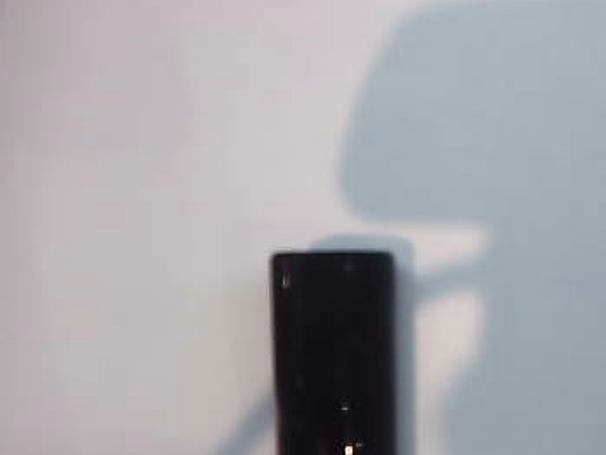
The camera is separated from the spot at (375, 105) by 10 cm.
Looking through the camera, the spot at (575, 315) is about 9 cm away.
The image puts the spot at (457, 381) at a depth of 9 cm.
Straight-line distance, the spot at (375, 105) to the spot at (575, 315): 3 cm.
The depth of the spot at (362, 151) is 10 cm.
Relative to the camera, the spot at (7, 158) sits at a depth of 11 cm.
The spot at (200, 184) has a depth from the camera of 10 cm.
